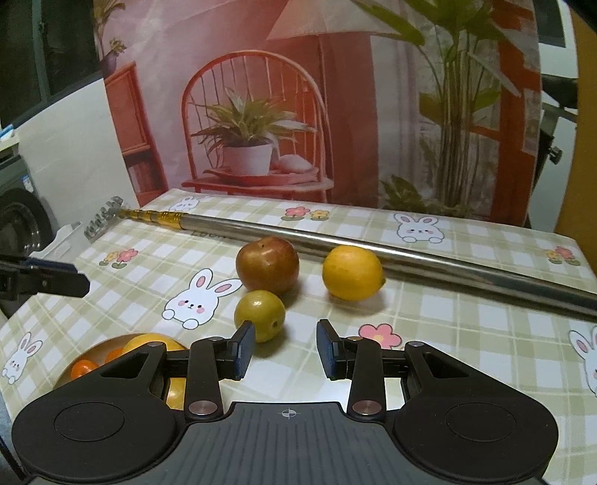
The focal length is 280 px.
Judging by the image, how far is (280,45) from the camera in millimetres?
480

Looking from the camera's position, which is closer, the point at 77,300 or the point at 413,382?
the point at 413,382

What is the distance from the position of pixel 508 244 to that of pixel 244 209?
451 millimetres

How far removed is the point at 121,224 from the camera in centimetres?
54.4

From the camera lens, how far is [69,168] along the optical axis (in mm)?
1071

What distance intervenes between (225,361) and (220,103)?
694 millimetres

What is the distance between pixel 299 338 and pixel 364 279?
0.270 feet

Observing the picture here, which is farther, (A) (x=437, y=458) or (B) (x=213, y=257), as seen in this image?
(B) (x=213, y=257)

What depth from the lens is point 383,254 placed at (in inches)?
11.77

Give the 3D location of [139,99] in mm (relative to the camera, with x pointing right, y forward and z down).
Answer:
(-451, 664, -496)

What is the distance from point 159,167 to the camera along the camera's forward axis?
0.806m

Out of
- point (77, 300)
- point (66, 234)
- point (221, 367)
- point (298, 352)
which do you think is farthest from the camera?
point (66, 234)

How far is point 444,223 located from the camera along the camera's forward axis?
38.3 cm

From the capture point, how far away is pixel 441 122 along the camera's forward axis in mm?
464

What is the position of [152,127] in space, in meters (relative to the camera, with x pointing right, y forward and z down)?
(-0.413, 0.715, -0.412)

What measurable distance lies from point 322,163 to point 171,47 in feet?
1.742

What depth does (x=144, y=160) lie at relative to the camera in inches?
31.65

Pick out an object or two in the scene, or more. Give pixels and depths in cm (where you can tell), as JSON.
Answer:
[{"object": "wooden bowl", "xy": [75, 364], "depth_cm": 21.4}, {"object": "yellow-orange citrus", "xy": [353, 272], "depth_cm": 25.6}, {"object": "small greenish-yellow fruit", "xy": [259, 311], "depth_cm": 23.6}, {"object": "long metal telescopic pole", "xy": [410, 254], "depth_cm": 28.7}, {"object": "red apple", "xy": [267, 265], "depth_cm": 27.4}, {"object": "big yellow fruit", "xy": [160, 338]}]
